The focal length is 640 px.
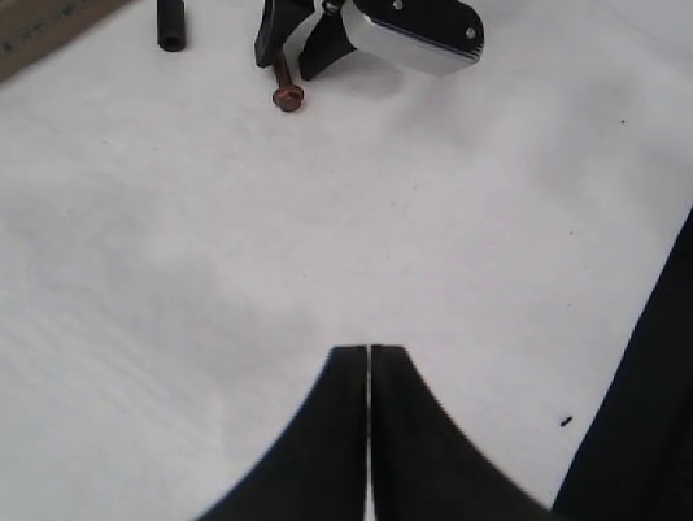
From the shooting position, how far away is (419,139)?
0.431 m

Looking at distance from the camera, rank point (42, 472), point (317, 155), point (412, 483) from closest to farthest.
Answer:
point (412, 483), point (42, 472), point (317, 155)

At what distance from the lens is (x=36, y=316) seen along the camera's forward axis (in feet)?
1.194

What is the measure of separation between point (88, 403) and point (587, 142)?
35.7cm

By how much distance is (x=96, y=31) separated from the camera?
42.8cm

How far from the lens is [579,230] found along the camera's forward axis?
0.421m

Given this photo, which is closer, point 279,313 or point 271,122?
point 279,313

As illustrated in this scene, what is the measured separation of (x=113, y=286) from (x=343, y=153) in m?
0.163

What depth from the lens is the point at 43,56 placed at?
0.417 metres

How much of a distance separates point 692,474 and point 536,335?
0.375 ft

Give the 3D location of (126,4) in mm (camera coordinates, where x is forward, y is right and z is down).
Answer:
(438, -151, -176)

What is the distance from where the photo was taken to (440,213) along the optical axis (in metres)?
0.414

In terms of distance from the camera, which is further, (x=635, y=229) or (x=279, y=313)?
(x=635, y=229)

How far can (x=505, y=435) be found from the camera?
37.3cm

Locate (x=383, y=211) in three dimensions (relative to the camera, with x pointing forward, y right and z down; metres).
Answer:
(0.410, 0.024, -0.032)

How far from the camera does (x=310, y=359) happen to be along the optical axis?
0.375 meters

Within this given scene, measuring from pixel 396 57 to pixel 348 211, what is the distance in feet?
0.370

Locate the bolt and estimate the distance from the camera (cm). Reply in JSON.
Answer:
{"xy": [290, 91], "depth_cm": 41.3}
